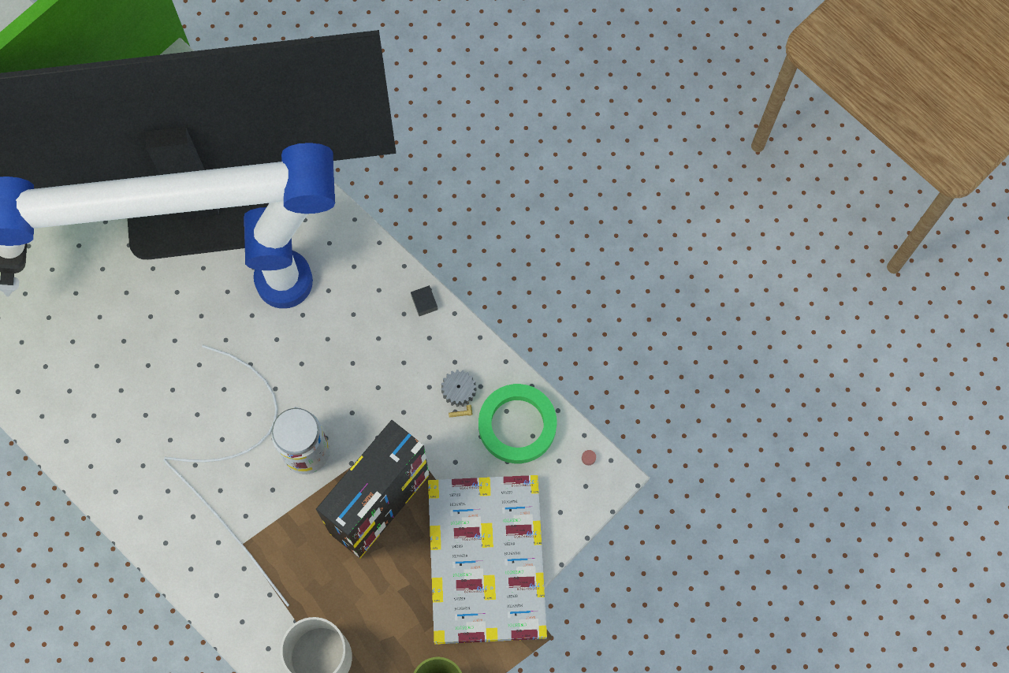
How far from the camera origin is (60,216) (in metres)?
2.033

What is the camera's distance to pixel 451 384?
2346mm

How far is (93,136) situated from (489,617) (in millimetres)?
849

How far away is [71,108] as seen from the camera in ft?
6.832

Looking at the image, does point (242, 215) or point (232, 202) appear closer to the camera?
point (232, 202)

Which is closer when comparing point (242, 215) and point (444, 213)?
point (242, 215)

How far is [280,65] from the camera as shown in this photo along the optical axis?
2045 millimetres

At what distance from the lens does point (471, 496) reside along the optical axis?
7.527 ft

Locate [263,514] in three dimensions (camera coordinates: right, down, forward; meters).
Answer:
(-0.344, 0.255, 2.311)

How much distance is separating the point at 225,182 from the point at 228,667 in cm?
137.2

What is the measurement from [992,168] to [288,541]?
4.780ft

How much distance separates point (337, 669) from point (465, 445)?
15.12 inches

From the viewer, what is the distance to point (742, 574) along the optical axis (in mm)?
3154

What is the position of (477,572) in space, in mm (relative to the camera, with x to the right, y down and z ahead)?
(-38, 330, 2264)

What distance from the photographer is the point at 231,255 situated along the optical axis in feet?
7.942

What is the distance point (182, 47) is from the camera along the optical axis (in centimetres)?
251.7

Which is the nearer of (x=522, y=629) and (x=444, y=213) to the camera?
(x=522, y=629)
